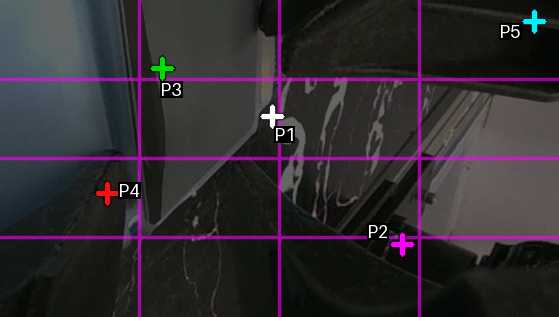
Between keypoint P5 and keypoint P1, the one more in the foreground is keypoint P5.
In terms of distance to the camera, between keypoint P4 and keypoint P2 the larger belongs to keypoint P2.
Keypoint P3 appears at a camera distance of fifteen centimetres.
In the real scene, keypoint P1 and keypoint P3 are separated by ten centimetres, point to point.
